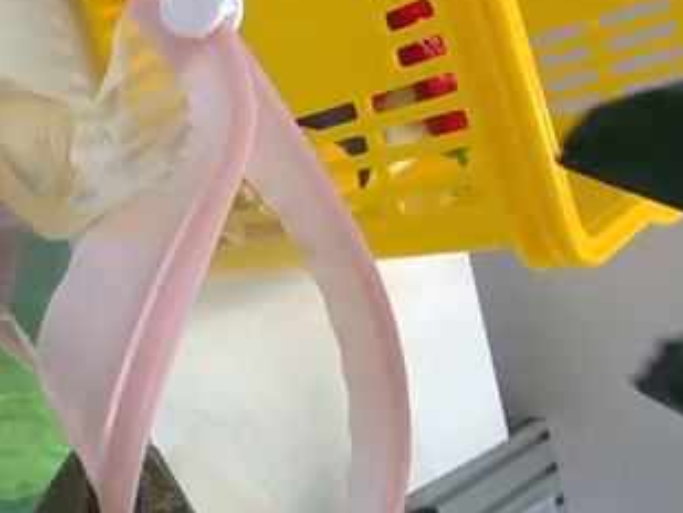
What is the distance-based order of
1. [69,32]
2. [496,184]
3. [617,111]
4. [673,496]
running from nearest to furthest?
[617,111] → [496,184] → [69,32] → [673,496]

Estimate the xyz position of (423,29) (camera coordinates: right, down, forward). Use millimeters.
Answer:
(24, -74, 336)

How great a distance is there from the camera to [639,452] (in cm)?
86.4

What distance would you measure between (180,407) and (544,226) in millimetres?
270

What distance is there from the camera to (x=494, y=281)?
884mm

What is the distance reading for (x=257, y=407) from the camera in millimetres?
584

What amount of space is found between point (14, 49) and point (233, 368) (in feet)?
0.729

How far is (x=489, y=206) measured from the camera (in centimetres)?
34.7

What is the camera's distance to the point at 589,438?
2.897ft

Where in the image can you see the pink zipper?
(158, 250)

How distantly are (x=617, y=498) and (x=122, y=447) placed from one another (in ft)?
2.722

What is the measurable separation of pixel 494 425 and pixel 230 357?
321 mm

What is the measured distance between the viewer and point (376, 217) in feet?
1.257

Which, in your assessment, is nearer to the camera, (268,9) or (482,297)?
(268,9)

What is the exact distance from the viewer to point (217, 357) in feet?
1.844

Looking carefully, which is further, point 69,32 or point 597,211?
point 69,32

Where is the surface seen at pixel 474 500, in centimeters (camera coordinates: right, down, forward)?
(9.9, 19.2, 77.2)

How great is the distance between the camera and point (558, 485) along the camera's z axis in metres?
0.895
